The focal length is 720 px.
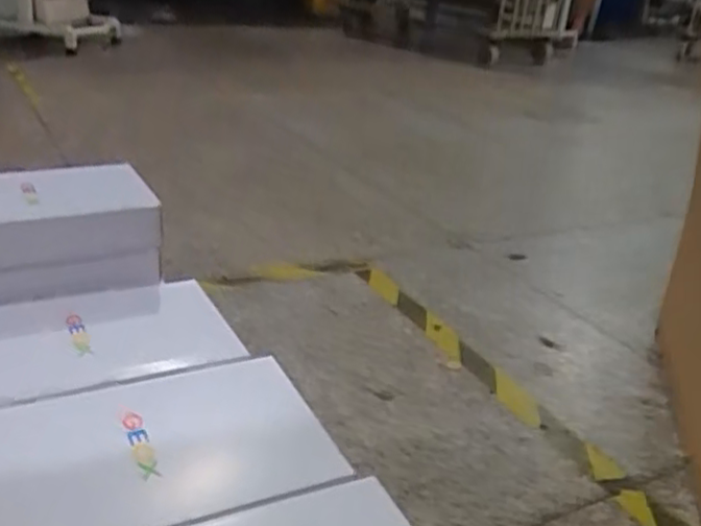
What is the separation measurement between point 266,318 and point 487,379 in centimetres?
33.4

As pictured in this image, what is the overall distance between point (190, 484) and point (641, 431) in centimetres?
58.6

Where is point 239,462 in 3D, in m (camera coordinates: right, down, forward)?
(-0.090, 0.162, 0.587)

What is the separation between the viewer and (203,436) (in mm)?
612

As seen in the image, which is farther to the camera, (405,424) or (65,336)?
(405,424)

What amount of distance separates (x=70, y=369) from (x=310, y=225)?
699 mm

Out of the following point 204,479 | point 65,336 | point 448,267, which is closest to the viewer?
point 204,479

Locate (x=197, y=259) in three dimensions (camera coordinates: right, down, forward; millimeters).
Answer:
(-259, -6, 1221)

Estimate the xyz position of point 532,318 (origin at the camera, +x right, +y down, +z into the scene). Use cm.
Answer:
(28.4, 8.7, 113.3)

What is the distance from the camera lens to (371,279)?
121.8 cm

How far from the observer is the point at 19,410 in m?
0.636

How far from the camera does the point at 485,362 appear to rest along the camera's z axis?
0.967 m

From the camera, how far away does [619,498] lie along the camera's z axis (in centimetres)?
77.4

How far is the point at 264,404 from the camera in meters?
0.646

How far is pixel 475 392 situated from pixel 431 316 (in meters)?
0.202

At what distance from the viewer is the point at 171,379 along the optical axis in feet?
2.221

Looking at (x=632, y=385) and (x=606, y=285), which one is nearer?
(x=632, y=385)

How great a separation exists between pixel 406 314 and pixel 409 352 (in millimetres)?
136

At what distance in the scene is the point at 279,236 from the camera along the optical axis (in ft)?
4.263

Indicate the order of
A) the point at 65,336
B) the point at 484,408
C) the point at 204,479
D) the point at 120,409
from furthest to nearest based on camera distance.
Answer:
the point at 484,408 > the point at 65,336 > the point at 120,409 > the point at 204,479

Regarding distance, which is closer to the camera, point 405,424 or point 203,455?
point 203,455

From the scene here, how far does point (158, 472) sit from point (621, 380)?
66.7cm

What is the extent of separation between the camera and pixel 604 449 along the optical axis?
2.809 ft
